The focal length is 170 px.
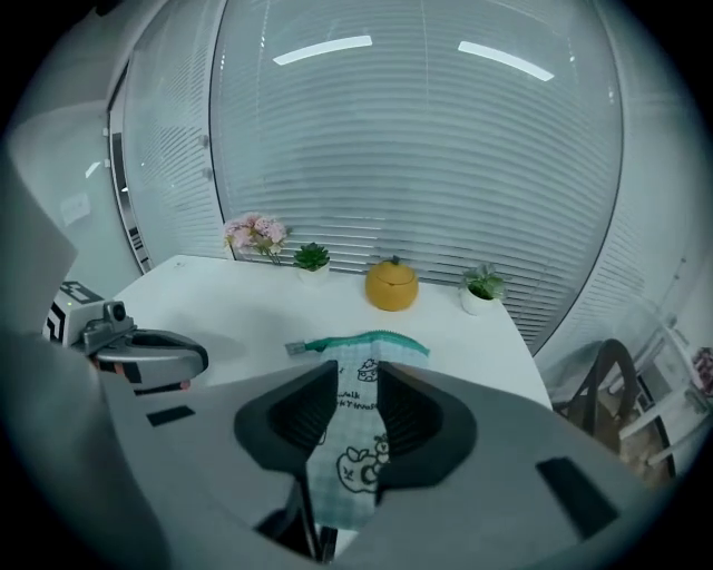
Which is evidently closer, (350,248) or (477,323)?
(477,323)

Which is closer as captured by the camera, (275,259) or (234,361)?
(234,361)

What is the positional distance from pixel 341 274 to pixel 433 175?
0.945ft

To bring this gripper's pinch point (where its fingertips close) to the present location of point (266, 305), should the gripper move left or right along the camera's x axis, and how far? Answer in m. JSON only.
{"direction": "left", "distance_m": 0.169}

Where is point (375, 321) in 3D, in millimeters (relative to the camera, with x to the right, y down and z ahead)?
(30, 67, 278)

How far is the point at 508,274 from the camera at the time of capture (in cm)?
33.2

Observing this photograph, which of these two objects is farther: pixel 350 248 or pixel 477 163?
pixel 350 248

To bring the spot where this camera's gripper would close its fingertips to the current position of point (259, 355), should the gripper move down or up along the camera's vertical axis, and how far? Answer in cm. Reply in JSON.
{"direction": "down", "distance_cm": 5.4}

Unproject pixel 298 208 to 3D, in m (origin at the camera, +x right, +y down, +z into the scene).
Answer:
(-0.143, -0.174, 0.370)

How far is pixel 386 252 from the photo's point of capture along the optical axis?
1.259 ft

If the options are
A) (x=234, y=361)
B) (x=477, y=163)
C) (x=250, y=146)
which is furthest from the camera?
(x=250, y=146)

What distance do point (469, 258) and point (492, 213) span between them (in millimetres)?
113

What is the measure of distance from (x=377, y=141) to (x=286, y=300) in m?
0.355

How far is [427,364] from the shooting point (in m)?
0.199

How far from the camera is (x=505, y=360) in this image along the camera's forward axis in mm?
197

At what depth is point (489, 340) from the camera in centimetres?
23.1

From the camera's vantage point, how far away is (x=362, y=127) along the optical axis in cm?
25.6

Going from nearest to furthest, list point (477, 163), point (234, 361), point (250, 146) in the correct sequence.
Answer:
point (234, 361) < point (477, 163) < point (250, 146)

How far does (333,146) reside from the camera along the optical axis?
0.285m

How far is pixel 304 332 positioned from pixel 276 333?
4.6 cm

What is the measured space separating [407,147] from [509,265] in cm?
35.0

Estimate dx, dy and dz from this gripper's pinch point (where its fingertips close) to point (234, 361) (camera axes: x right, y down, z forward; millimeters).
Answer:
(-171, 62, 91)

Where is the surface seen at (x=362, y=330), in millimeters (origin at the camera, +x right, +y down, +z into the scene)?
(7, 78, 261)

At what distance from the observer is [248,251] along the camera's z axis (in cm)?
38.0

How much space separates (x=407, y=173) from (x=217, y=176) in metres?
0.504

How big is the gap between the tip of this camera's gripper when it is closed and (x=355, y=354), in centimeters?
9.9

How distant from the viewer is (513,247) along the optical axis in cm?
29.9
